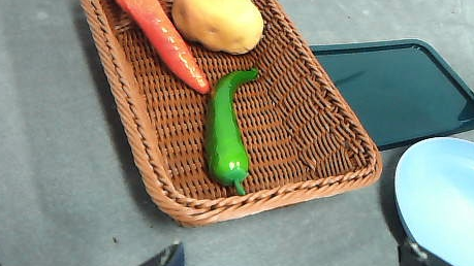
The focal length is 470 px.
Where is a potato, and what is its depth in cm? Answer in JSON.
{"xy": [219, 15], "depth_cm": 44.3}
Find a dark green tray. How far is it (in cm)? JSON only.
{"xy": [400, 90], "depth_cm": 57.0}
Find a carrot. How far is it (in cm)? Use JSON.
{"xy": [153, 12], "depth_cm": 41.7}
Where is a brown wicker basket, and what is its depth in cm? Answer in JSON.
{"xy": [178, 208], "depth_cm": 29.7}
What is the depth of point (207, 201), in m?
0.305
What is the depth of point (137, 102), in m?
0.346
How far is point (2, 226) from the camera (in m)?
0.317
